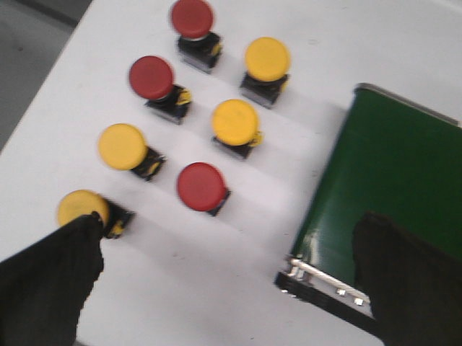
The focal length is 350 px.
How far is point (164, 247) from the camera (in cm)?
33.5
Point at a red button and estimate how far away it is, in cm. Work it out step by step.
Pixel: (151, 75)
Edge pixels: (129, 77), (172, 77)
Apparent span = 172 - 129 = 43 px
True span ≈ 3.5 cm
Depth = focal length × true span / apparent span = 350 × 3.5 / 43 = 28.5 cm
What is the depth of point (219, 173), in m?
0.272
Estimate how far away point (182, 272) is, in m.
0.330
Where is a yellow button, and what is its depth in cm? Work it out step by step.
Pixel: (267, 54)
Edge pixels: (245, 59), (289, 59)
Apparent span = 289 - 245 = 44 px
True span ≈ 3.6 cm
Depth = focal length × true span / apparent span = 350 × 3.6 / 44 = 28.6 cm
